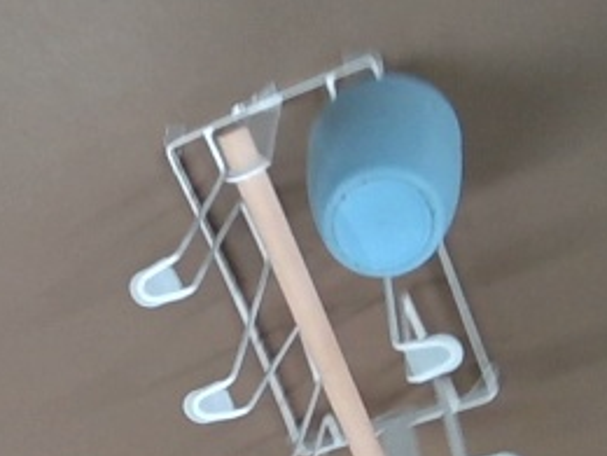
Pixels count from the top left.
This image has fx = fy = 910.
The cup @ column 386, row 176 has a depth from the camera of forty-one centimetres.
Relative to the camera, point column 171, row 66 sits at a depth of fifty-five centimetres.
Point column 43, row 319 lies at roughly sixty centimetres from the camera.
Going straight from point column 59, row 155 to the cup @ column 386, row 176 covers twenty-five centimetres.
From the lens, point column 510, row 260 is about fifty-eight centimetres away.
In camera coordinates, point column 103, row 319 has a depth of sixty centimetres.
